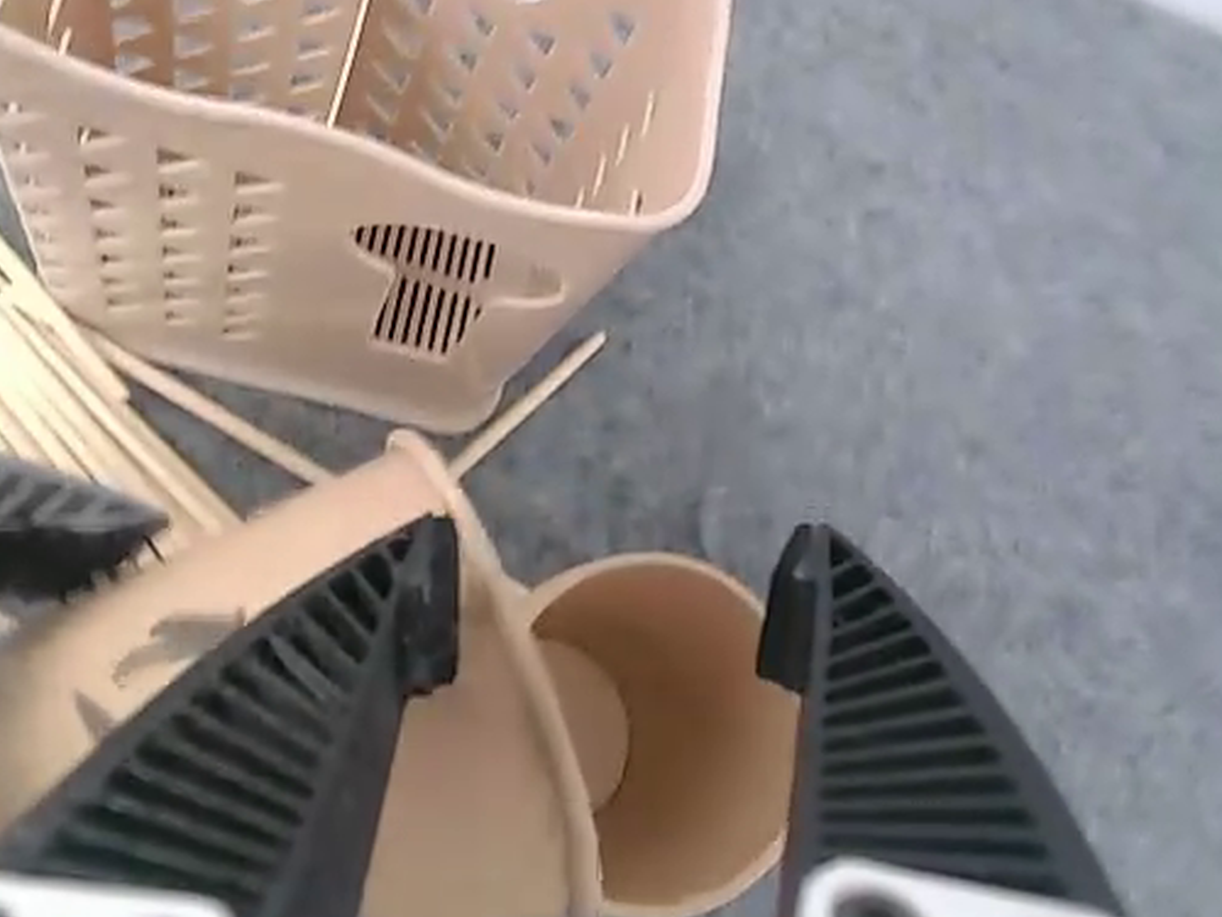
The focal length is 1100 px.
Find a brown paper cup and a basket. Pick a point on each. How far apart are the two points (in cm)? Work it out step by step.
Brown paper cup: pixel (685, 739), depth: about 28.9 cm
Basket: pixel (343, 103), depth: about 30.8 cm
Difference across the image: about 19.5 cm
Depth difference = 30.8 - 28.9 = 1.9 cm
Distance = sqrt(difference across the image^2 + depth difference^2) = sqrt(19.5^2 + 1.9^2) = 19.6 cm
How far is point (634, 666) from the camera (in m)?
0.310
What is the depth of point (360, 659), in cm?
10.8
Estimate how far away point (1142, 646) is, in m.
0.407
